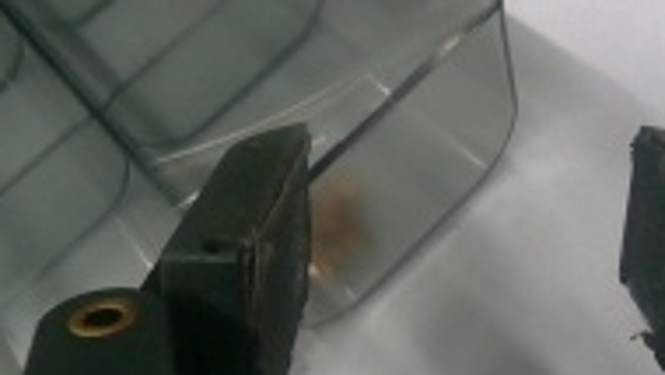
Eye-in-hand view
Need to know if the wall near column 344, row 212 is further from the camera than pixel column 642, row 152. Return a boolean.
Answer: true
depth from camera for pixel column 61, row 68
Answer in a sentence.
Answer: The depth of pixel column 61, row 68 is 20 cm.
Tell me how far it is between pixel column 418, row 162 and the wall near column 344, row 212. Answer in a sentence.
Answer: Pixel column 418, row 162 and the wall near column 344, row 212 are 2 cm apart.
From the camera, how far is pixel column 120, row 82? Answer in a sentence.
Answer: Relative to the camera, pixel column 120, row 82 sits at a depth of 20 cm.
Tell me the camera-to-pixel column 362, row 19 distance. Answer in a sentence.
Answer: From the viewpoint of this photo, pixel column 362, row 19 is 18 cm away.
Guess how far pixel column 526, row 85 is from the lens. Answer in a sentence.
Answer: In this image, the depth of pixel column 526, row 85 is roughly 16 cm.
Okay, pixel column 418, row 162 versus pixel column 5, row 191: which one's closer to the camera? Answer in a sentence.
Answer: Of pixel column 418, row 162 and pixel column 5, row 191, the lower depth value goes to pixel column 418, row 162.
